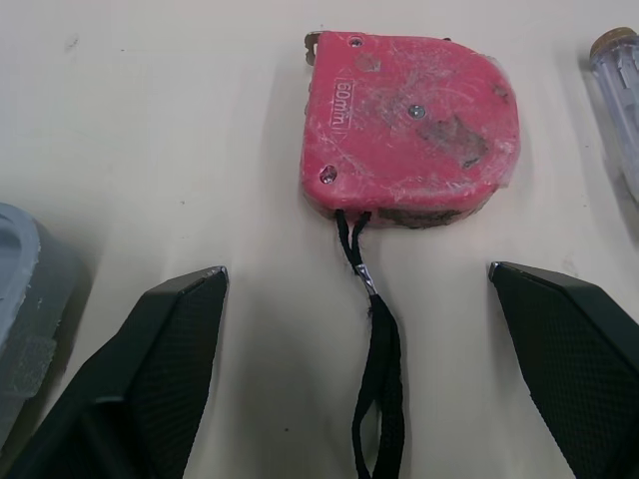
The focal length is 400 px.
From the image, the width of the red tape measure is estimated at 57mm.
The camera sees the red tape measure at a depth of 105mm.
